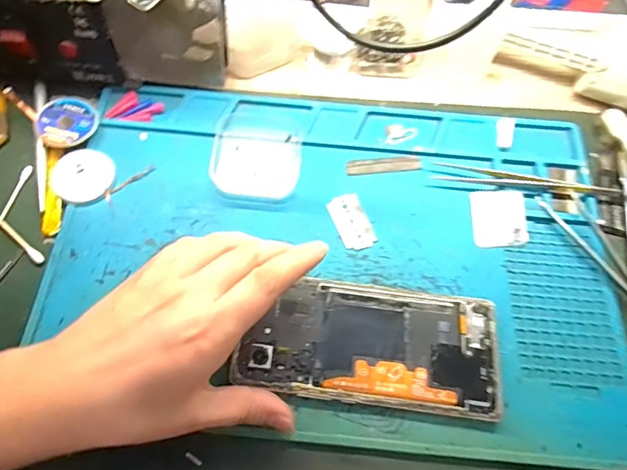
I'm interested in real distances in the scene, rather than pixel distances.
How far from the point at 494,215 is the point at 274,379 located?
0.194 metres

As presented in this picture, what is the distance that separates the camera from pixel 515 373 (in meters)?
0.288

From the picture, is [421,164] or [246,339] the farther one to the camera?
[421,164]

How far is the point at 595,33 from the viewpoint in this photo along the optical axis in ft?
1.306

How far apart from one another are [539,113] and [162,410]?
1.158ft

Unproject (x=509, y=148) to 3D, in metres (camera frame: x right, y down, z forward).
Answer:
(0.150, -0.067, 0.358)

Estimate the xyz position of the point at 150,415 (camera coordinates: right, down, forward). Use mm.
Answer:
(-81, 90, 215)

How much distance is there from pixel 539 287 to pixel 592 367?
56 millimetres

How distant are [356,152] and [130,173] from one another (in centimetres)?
17.0

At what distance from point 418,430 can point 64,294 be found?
0.237m

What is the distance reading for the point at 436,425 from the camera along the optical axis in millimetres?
271

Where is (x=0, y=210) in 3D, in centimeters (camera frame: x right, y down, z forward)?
(-22.3, -1.7, 29.9)

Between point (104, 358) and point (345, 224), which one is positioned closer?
point (104, 358)

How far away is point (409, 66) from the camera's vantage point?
39.2 cm

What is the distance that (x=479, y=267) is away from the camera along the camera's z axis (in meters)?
0.317

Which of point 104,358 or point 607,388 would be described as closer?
point 104,358

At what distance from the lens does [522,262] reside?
32.2 centimetres

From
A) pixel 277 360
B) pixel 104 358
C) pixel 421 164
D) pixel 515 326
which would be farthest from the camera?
pixel 421 164

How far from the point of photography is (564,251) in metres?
0.327

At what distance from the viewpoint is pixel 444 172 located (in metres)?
0.343

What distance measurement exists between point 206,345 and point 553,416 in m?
0.211

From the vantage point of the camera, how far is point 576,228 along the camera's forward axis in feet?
1.100

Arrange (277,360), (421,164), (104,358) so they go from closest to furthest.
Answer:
(104,358) → (277,360) → (421,164)
